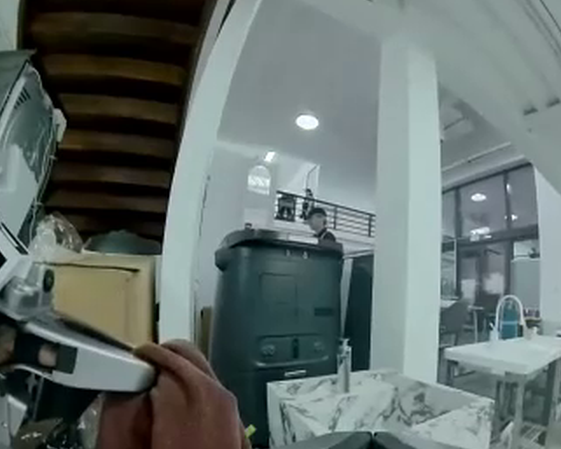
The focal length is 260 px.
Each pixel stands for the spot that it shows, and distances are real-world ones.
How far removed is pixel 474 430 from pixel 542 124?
2.784 meters

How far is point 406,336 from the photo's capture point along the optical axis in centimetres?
86.8

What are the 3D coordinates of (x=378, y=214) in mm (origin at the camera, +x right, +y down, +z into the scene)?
(453, -63, 1218)

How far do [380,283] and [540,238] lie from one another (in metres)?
5.671

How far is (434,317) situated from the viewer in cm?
93.2

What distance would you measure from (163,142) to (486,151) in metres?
6.769

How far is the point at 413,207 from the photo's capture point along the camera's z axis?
1.023 meters

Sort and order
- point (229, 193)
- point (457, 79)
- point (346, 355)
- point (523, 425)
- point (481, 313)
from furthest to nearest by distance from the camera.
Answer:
point (481, 313), point (229, 193), point (457, 79), point (523, 425), point (346, 355)

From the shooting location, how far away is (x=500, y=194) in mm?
5328

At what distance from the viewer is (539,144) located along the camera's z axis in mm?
1956

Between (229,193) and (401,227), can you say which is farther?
(229,193)

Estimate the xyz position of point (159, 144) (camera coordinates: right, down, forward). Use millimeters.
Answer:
(-968, -654, 2224)

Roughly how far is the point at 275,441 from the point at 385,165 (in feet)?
4.023

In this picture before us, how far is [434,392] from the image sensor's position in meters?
0.567

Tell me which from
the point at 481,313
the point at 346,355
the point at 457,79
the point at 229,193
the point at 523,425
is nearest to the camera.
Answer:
the point at 346,355

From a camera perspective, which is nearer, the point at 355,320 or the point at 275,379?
the point at 275,379

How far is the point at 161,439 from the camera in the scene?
18.0 centimetres

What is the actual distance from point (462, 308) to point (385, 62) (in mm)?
2979

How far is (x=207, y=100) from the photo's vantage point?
1112mm

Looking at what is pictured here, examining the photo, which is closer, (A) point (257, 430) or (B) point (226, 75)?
(A) point (257, 430)

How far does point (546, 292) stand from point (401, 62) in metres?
5.543

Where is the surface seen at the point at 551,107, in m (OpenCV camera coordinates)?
(2.287, -1.308, 1.633)

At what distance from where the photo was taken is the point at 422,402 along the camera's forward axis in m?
0.593
